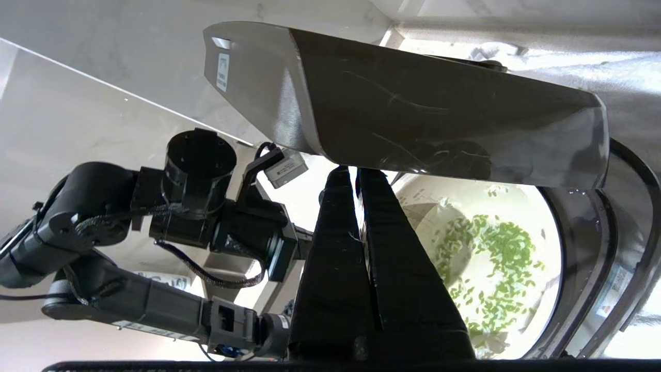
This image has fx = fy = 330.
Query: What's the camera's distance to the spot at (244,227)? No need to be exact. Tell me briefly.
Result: From where the picture was taken, the spot at (244,227) is about 36 cm away.
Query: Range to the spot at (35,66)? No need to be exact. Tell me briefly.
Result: Seen from the camera, the spot at (35,66) lies at a depth of 100 cm.
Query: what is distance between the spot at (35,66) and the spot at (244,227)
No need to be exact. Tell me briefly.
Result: Between the spot at (35,66) and the spot at (244,227), the distance is 111 cm.
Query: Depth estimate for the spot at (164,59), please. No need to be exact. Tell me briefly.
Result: The distance from the camera to the spot at (164,59) is 64 cm.
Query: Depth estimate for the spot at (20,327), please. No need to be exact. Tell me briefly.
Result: The spot at (20,327) appears at a camera distance of 113 cm.
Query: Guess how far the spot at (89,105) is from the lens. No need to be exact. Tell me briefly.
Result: The spot at (89,105) sits 110 cm from the camera.
